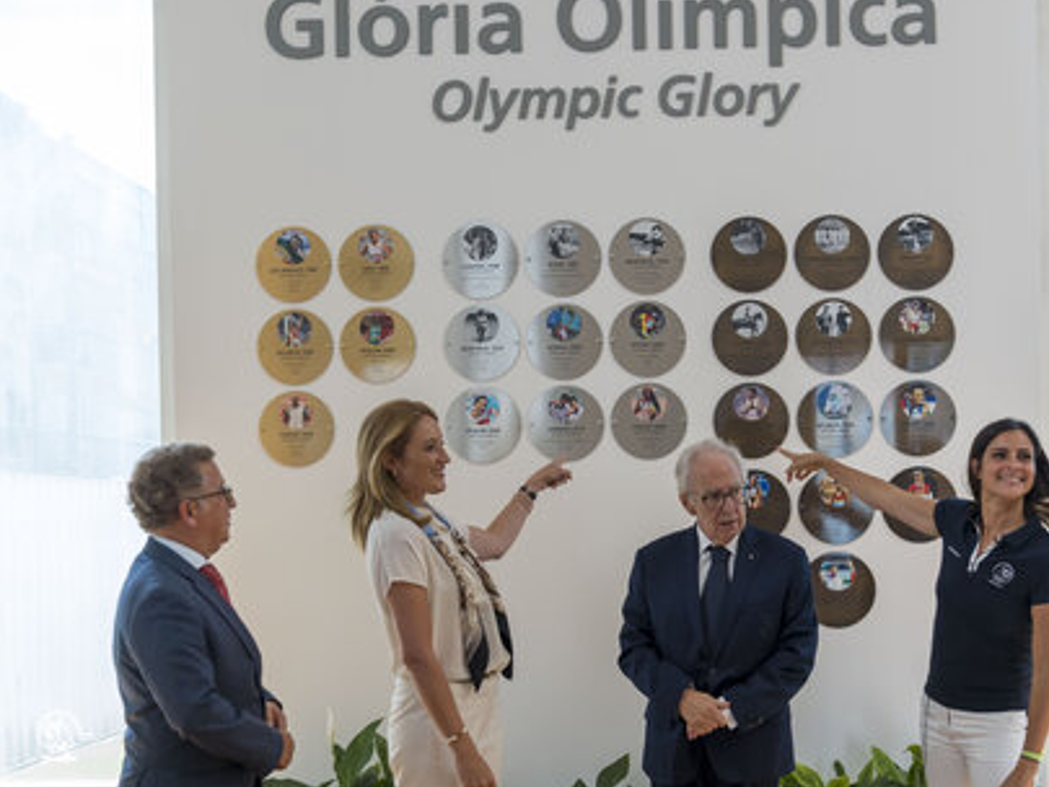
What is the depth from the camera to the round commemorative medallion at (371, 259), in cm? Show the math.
Edges: (336, 263), (415, 263)
Real size parallel to the image plane ≈ 26.2 cm
Size in pixels = 415 − 336 = 79 px
Focal length ≈ 1430 px
Depth = focal length × real size / size in pixels = 1430 × 26.2 / 79 = 474.3 cm
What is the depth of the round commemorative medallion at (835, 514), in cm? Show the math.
Edges: (800, 488), (865, 533)
Real size parallel to the image plane ≈ 26.4 cm
Size in pixels = √((865 − 800)² + (533 − 488)²) = 79 px
Depth = focal length × real size / size in pixels = 1430 × 26.4 / 79 = 477.9 cm
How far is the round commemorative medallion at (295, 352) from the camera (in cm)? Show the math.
Edges: (295, 308), (295, 386)
Real size parallel to the image plane ≈ 26.0 cm
Size in pixels = 386 − 308 = 78 px
Depth = focal length × real size / size in pixels = 1430 × 26.0 / 78 = 476.7 cm
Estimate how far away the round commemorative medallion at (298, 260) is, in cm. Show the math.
Edges: (293, 226), (293, 304)
Real size parallel to the image plane ≈ 26.0 cm
Size in pixels = 304 − 226 = 78 px
Depth = focal length × real size / size in pixels = 1430 × 26.0 / 78 = 476.7 cm
